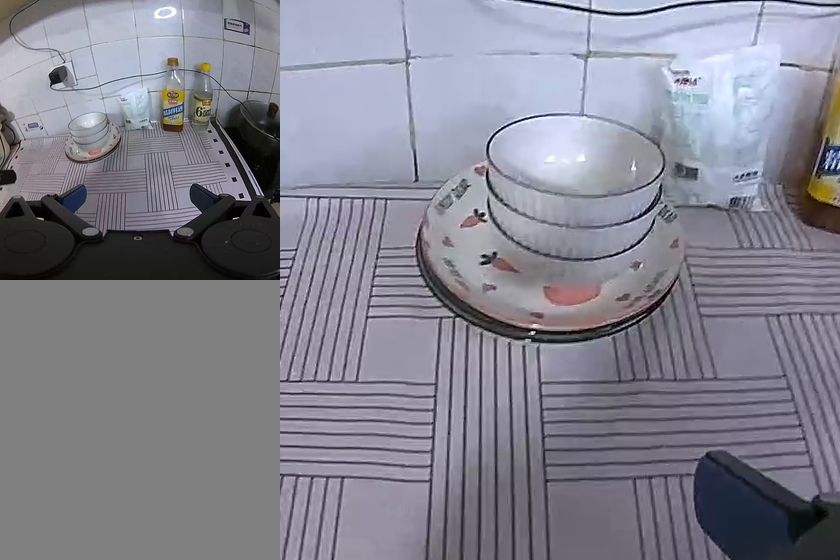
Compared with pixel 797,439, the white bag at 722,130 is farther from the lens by 4.4 inches.
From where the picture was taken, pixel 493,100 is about 22.9 inches away.
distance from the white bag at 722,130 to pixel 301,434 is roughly 16.2 inches
